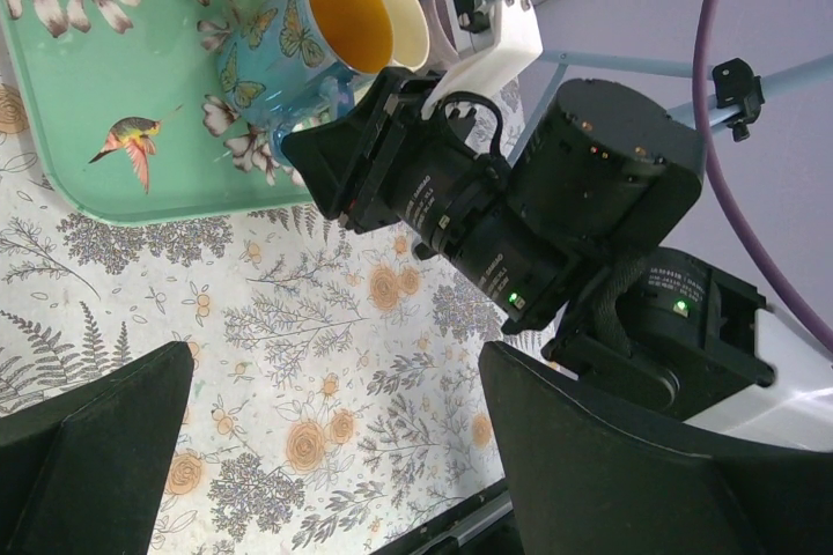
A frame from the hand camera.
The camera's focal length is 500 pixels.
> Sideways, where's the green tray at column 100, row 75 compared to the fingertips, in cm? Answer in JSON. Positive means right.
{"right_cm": -16.0}
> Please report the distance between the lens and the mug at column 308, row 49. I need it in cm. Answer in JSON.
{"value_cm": 32.1}
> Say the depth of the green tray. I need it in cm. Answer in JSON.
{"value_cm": 32.5}
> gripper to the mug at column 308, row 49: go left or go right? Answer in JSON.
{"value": "left"}
